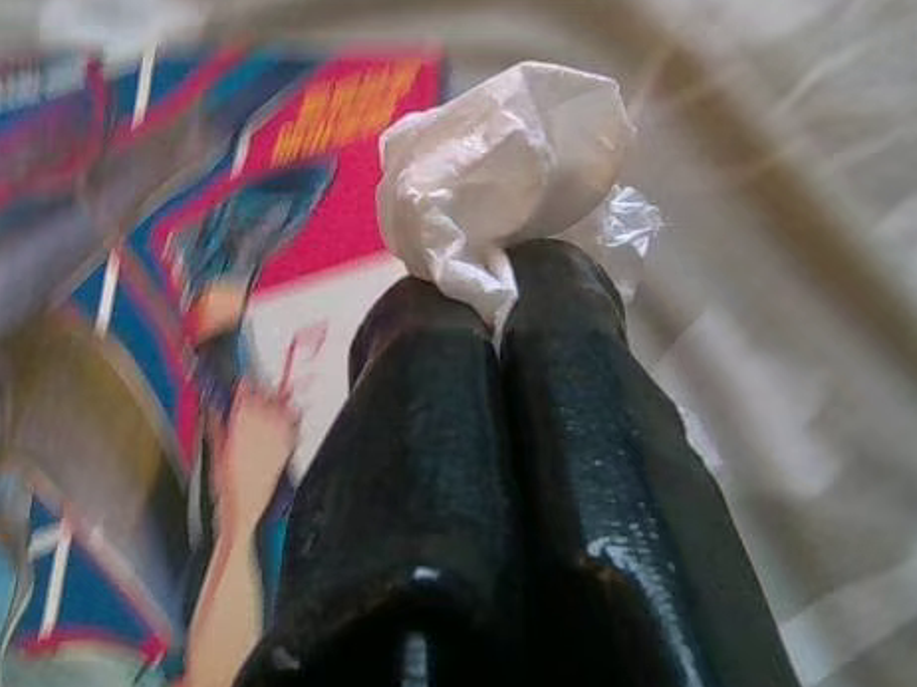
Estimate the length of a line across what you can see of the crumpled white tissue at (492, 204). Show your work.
Real size ≈ 3.0 cm
Opposite edges: (384, 236), (622, 166)
Size in the image = √((622 - 384)² + (236 - 166)²) = 248 px
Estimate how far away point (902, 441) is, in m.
0.167
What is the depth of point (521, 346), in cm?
7.2
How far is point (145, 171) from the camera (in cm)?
18.4
